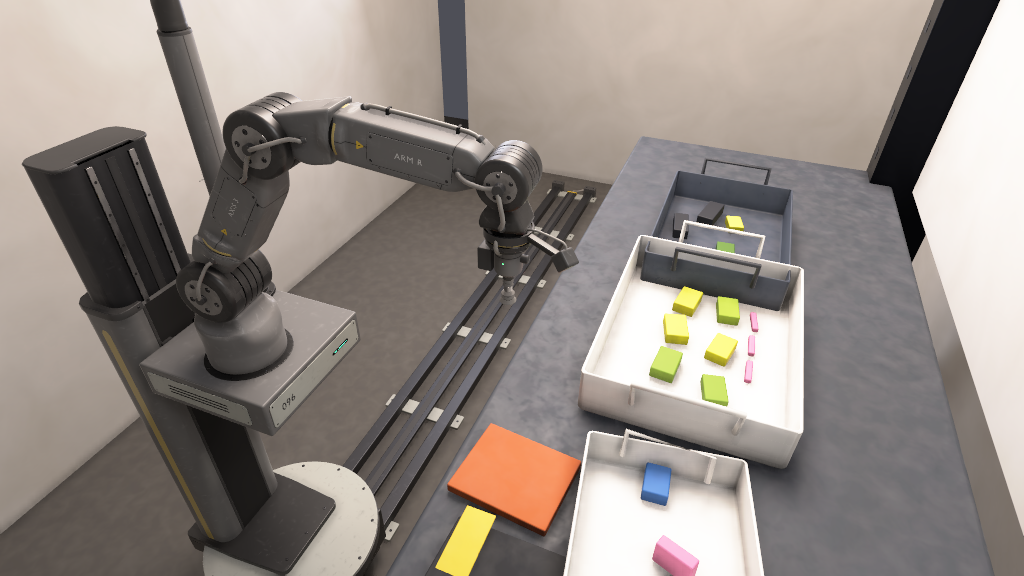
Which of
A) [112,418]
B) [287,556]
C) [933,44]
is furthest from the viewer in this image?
[112,418]

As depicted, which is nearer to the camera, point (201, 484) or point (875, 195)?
point (201, 484)

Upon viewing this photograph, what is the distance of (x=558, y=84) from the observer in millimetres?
3507

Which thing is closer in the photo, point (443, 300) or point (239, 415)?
point (239, 415)

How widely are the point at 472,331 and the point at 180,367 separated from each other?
1501 millimetres

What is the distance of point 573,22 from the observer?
129.20 inches

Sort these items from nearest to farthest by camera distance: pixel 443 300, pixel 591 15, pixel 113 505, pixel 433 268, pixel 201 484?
pixel 201 484, pixel 113 505, pixel 443 300, pixel 433 268, pixel 591 15

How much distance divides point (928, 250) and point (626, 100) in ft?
5.54

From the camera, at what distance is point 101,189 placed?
38.26 inches

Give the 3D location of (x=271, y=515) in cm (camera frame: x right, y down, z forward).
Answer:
(-63.2, 59.8, 156.1)

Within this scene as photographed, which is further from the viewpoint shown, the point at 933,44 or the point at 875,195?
the point at 875,195

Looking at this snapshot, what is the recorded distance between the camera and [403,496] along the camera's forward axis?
6.155ft

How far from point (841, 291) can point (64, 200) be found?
1.61 m

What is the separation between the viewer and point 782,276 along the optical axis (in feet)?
4.54

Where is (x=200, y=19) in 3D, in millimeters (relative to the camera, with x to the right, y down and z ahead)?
(-1062, -915, 2023)

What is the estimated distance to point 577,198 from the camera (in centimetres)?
355.4

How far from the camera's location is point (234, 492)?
1.46 meters

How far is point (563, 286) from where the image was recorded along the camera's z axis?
1.46 m

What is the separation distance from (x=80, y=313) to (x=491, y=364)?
4.609 ft

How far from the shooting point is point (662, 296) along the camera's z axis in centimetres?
142.0

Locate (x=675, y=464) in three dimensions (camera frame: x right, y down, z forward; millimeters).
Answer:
(275, 297, 998)

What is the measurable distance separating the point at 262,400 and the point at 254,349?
0.09m

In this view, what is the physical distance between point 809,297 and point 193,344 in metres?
1.37
